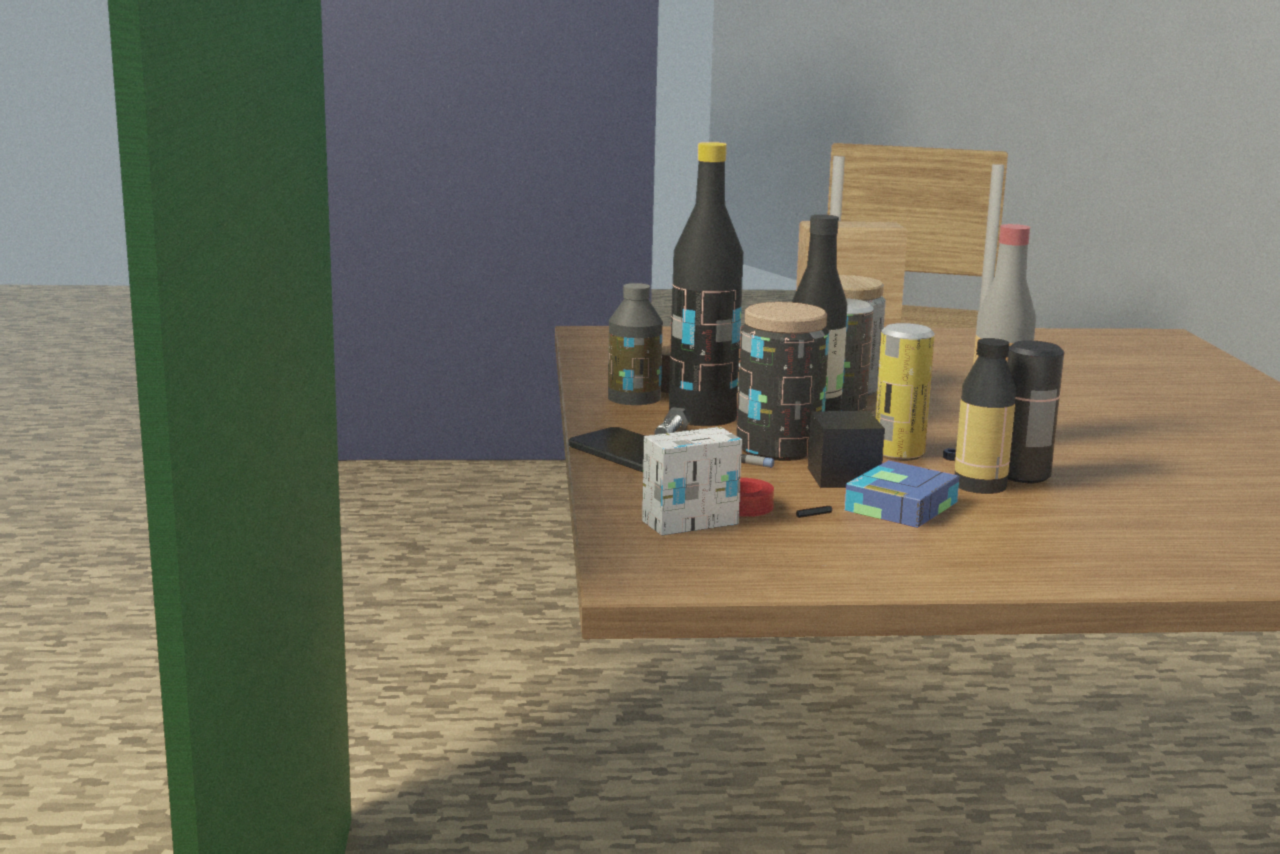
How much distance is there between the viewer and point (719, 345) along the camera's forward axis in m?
1.63

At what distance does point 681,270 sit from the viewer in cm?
161.6

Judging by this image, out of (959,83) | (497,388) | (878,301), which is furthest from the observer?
(959,83)

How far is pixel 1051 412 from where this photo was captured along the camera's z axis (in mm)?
1471

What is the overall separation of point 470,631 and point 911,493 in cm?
172.5

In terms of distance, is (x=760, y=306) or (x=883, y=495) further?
(x=760, y=306)

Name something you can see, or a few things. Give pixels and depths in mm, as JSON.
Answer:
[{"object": "block", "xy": [843, 446], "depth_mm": 1454}, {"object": "bolt", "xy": [674, 422], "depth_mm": 1604}]

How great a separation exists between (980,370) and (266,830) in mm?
846

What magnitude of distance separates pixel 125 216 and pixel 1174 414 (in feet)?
3.92

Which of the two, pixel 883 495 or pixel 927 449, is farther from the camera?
pixel 927 449

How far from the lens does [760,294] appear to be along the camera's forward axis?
19.971 ft

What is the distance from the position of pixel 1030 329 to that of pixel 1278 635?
178.0cm

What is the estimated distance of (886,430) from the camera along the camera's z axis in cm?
154.5

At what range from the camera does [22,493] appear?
365.9 cm

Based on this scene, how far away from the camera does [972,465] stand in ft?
4.77

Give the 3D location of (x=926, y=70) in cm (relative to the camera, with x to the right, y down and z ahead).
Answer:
(104.7, -130.3, 552.8)

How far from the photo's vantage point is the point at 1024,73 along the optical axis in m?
5.12

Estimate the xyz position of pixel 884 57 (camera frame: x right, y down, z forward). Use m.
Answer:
(0.924, -1.396, 5.716)
